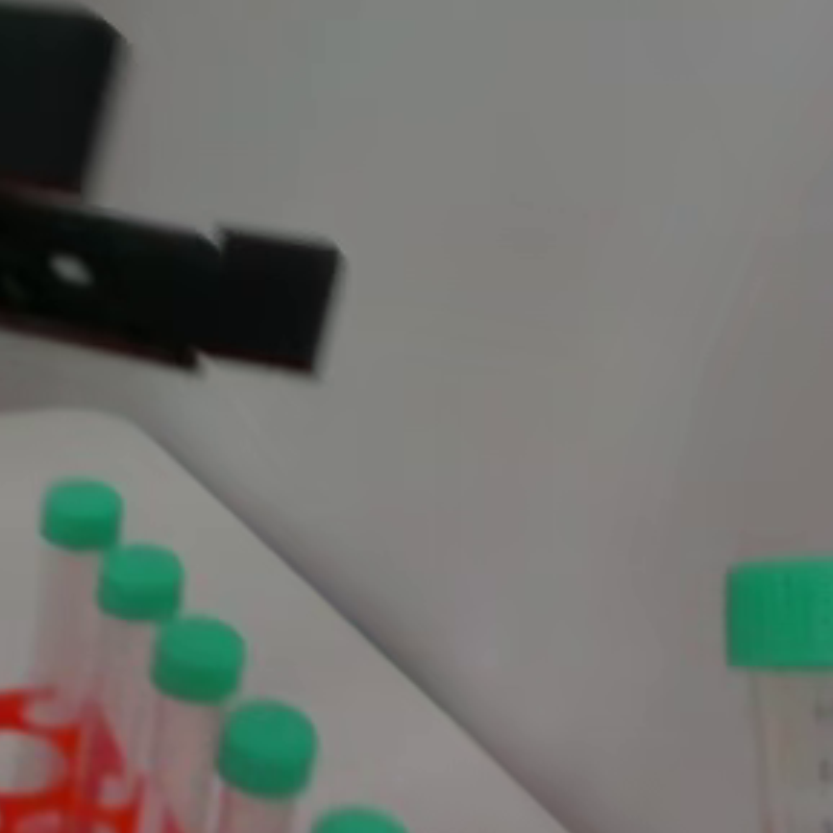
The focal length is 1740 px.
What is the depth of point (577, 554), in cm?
53.0
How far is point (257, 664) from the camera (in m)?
0.567
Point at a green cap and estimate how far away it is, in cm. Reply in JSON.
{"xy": [266, 753], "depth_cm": 34.7}
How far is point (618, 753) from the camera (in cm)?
52.3
